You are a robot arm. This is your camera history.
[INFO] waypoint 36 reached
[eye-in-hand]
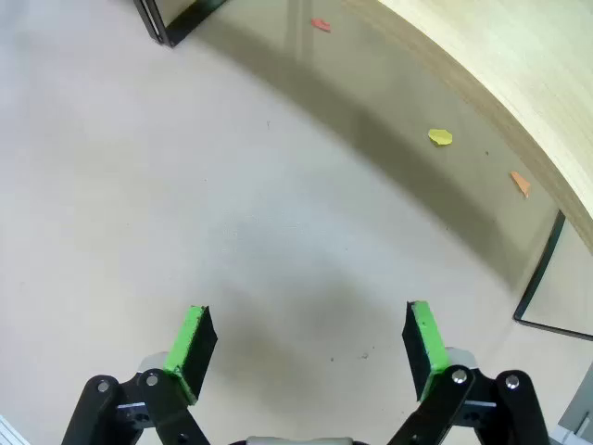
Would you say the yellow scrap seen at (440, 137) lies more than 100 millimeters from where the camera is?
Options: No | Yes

Yes

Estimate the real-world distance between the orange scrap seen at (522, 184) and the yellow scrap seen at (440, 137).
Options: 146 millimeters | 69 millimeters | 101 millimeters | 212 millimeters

101 millimeters

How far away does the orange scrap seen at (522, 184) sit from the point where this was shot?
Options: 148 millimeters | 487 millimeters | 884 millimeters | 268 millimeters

268 millimeters

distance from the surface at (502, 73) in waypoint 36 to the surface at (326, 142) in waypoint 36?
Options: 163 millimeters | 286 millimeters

163 millimeters

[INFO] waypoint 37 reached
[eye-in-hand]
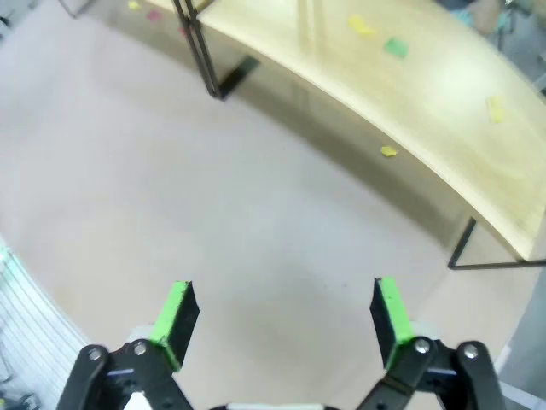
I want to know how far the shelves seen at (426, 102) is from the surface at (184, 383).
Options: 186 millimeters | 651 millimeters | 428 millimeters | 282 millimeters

428 millimeters

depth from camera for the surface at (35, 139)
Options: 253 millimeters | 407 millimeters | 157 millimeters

407 millimeters

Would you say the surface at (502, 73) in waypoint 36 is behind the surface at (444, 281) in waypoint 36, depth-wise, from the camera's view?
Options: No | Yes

No

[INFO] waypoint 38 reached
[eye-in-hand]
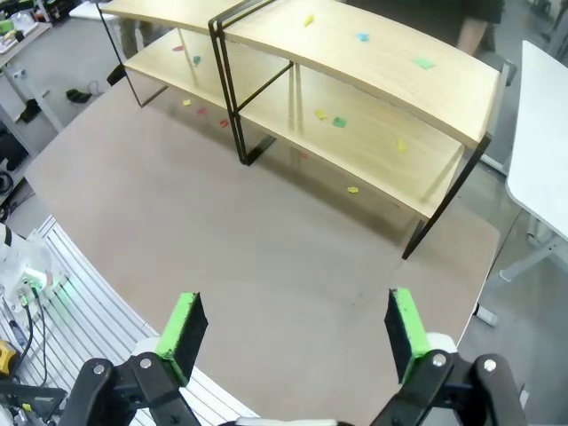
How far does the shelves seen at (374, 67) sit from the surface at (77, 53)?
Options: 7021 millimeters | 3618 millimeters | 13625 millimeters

3618 millimeters

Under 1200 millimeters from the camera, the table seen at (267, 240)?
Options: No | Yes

Yes

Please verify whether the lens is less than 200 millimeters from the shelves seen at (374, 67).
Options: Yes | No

No

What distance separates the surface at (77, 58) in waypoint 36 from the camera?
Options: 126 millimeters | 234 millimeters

234 millimeters

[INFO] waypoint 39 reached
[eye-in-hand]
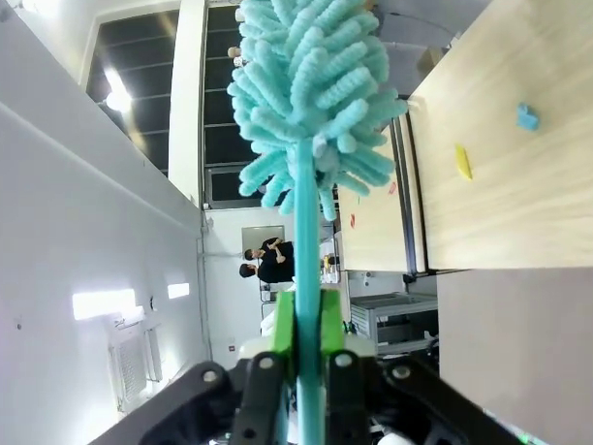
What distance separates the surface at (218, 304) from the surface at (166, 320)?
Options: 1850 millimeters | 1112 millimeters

1850 millimeters

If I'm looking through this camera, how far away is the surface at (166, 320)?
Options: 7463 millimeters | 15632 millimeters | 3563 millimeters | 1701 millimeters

3563 millimeters

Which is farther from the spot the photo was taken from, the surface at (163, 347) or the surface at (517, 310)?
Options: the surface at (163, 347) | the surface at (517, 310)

the surface at (163, 347)

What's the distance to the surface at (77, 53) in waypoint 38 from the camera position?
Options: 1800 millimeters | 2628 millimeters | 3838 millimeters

2628 millimeters

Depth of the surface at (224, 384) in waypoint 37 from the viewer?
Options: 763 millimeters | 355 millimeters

355 millimeters

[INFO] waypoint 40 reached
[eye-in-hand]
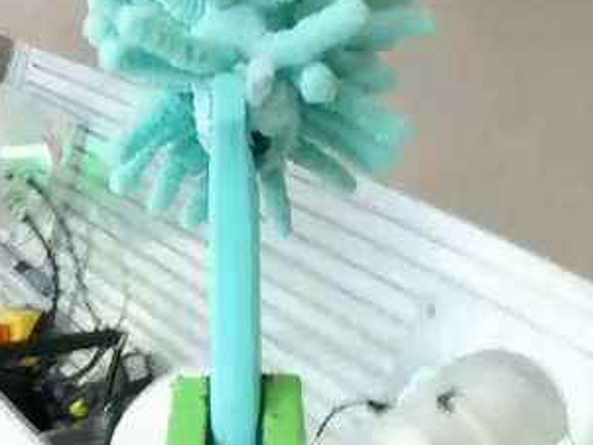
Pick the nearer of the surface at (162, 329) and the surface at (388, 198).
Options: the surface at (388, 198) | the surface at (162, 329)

the surface at (388, 198)

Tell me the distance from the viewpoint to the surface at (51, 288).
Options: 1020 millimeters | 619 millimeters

1020 millimeters

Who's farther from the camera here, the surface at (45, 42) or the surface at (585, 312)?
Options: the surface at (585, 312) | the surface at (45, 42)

the surface at (45, 42)

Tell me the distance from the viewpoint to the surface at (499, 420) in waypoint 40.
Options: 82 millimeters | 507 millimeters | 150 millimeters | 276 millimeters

507 millimeters

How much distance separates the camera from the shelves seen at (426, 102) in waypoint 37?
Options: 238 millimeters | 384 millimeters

238 millimeters

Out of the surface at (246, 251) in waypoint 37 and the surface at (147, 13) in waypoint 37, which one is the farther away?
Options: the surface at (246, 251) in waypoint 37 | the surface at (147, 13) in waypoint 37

the surface at (147, 13) in waypoint 37

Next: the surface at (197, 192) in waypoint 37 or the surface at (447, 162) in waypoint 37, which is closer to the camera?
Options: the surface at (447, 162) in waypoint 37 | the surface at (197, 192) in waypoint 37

the surface at (447, 162) in waypoint 37

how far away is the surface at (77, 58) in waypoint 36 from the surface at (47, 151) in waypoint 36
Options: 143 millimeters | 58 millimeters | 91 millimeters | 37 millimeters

91 millimeters

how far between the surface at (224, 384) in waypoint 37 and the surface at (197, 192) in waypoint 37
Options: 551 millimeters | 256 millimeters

256 millimeters

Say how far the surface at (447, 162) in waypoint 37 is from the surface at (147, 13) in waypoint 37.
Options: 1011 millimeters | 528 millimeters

528 millimeters

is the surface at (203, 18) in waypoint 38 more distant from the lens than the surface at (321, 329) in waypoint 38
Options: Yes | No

No

